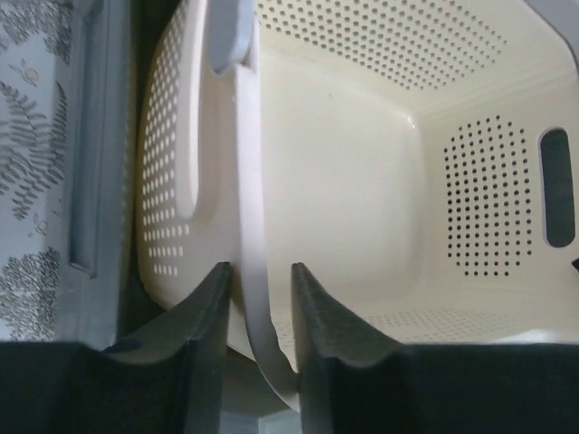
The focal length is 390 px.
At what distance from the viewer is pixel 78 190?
263mm

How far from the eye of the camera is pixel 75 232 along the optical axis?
0.258 meters

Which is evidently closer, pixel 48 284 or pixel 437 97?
pixel 48 284

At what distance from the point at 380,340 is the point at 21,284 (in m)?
0.255

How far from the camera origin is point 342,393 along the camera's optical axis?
0.052 metres

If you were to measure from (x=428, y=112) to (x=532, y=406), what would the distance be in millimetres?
448

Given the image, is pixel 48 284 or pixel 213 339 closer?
pixel 213 339

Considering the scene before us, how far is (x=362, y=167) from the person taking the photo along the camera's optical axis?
15.94 inches

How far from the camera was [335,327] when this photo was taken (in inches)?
3.38

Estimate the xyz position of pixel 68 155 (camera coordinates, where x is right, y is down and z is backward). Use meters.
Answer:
(-0.156, -0.044, -0.266)

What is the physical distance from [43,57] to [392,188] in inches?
13.41

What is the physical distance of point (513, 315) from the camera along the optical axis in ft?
1.197

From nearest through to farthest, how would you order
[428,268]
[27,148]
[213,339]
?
1. [213,339]
2. [27,148]
3. [428,268]

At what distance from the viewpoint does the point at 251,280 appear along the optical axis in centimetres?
13.7

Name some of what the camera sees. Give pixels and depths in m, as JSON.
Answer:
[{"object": "container", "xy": [336, 172], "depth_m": 0.384}]

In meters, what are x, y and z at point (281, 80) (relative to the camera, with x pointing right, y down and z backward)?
(-0.007, -0.119, -0.342)

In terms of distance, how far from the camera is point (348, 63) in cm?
36.3

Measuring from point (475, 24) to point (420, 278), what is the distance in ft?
0.856
